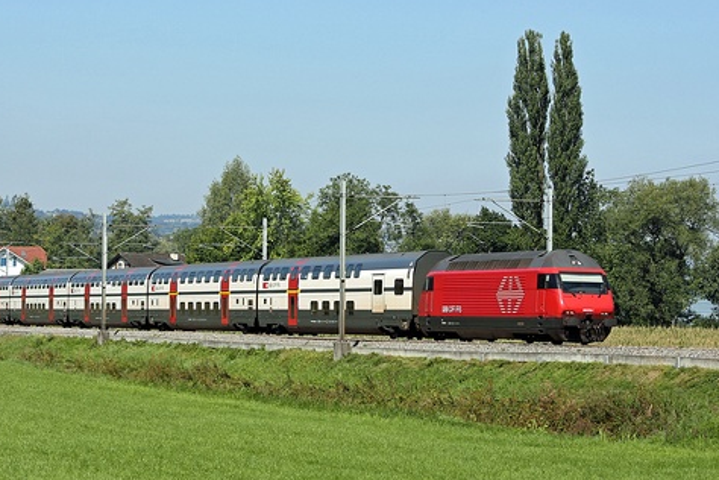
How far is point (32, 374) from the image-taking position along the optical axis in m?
61.0

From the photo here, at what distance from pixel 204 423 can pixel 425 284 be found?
2517cm

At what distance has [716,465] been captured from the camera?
30.0 m

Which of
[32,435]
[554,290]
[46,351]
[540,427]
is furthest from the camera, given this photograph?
[46,351]

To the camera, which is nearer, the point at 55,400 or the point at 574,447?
the point at 574,447

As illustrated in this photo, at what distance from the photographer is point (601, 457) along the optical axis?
102 feet

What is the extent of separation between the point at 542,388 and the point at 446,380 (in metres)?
5.73

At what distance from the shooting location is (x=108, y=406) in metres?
43.3

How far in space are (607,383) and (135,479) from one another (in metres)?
24.3

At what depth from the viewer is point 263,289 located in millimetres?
75040

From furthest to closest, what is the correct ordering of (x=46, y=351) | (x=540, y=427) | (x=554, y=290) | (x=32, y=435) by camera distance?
(x=46, y=351) → (x=554, y=290) → (x=540, y=427) → (x=32, y=435)

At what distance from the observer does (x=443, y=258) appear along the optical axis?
6174 cm

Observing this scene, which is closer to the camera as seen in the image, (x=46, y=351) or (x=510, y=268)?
(x=510, y=268)

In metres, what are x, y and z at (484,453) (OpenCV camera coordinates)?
(3.09, 5.27, 31.58)

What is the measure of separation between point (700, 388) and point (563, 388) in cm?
567

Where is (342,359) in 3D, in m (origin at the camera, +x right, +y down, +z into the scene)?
(-0.81, 5.57, 59.37)

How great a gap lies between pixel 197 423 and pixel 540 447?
10.3m

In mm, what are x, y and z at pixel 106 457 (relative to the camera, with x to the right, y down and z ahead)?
(-5693, 4914, 28235)

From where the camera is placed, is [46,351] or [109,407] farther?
[46,351]

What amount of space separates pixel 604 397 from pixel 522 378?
8.00 metres

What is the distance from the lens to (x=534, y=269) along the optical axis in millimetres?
53942

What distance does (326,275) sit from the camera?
2698 inches

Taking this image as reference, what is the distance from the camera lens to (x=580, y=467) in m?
29.1
